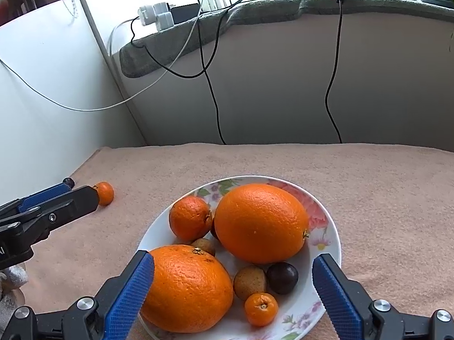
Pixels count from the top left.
Judging by the image, how wide do you think the tangerine is, in centimetres?
I'd say 4.0 cm.

What's the minimum gripper opening that fits around the dark plum, in centimetres?
Probably around 2.4 cm.

Which sits in front relative to the camera, the tangerine or the white floral plate?
That's the white floral plate.

